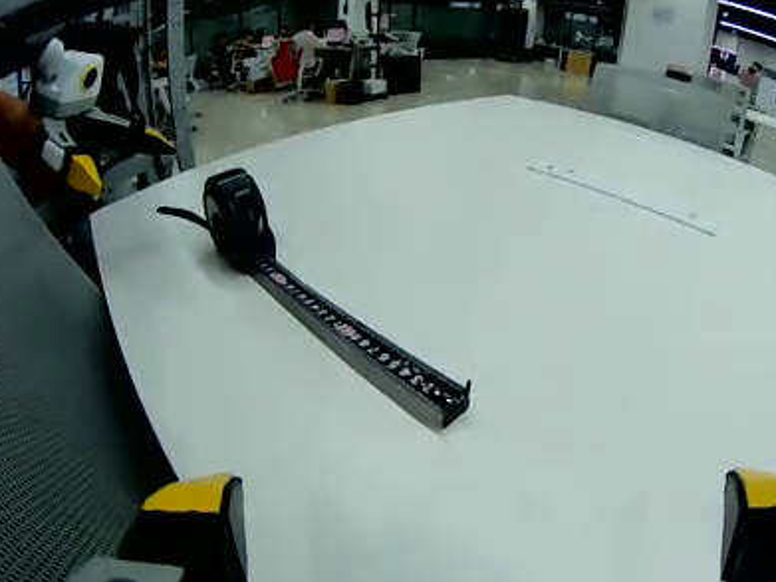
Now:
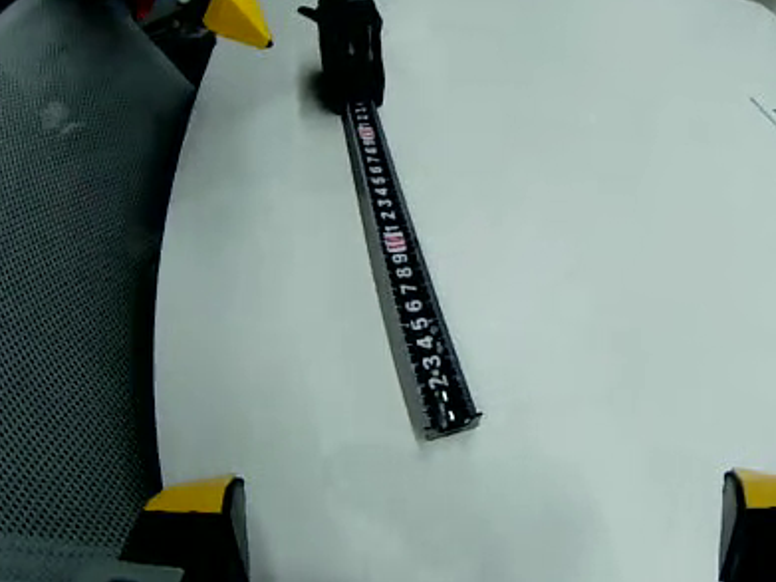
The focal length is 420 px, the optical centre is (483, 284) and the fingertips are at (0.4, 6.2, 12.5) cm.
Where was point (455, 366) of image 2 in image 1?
[436, 374]
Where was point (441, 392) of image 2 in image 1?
[435, 390]
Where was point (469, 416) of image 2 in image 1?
[461, 394]
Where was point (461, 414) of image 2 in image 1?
[457, 396]
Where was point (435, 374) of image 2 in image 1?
[423, 384]
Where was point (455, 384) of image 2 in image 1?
[440, 382]
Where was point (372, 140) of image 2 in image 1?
[285, 281]
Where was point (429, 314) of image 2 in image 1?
[398, 357]
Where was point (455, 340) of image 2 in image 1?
[428, 361]
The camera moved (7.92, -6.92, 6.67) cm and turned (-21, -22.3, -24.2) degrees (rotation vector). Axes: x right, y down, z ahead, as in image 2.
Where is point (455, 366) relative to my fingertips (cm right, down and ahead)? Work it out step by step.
Match in image 1: (436, 374)
Lens distortion: small
Corrected for the turn = (436, 374) rotated by (21, 22.3, 24.2) degrees = (599, 229)
Shift in x = 599 - 455 = 144 px
Pixels from centre = 599 - 483 = 116 px
Depth = (focal length * move right - pixels from centre * move ahead) / shift = (420 * 7.92 - 116 * 6.67) / 144 = (3326.4 - 773.72) / 144 = 2552.68 / 144 = 17.7 cm
Right of the camera = (x - centre x) * depth / focal length = (455 - 483) * 17.7 / 420 = -1.2 cm
Down from the camera = (y - centre y) * depth / focal length = (366 - 284) * 17.7 / 420 = 3.5 cm
From the fingertips = (right, down, depth) - fingertips = (-1.2, 3.5, 17.7) - (0.4, 6.2, 12.5) = (-1.6, -2.7, 5.2) cm
Would the fingertips close on that exact spot? no
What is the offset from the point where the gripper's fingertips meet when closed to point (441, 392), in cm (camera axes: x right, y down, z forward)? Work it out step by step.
Match in image 1: (435, 390)
Lens distortion: small
Corrected for the turn = (435, 390) rotated by (21, 22.3, 24.2) degrees = (591, 243)
Shift in x = 591 - 441 = 150 px
Pixels from centre = 591 - 483 = 108 px
Depth = (focal length * move right - pixels from centre * move ahead) / shift = (420 * 7.92 - 108 * 6.67) / 150 = (3326.4 - 720.36) / 150 = 2606.04 / 150 = 17.4 cm
Right of the camera = (x - centre x) * depth / focal length = (441 - 483) * 17.4 / 420 = -1.7 cm
Down from the camera = (y - centre y) * depth / focal length = (392 - 284) * 17.4 / 420 = 4.5 cm
From the fingertips = (right, down, depth) - fingertips = (-1.7, 4.5, 17.4) - (0.4, 6.2, 12.5) = (-2.1, -1.7, 4.9) cm
Would the fingertips close on that exact spot? no
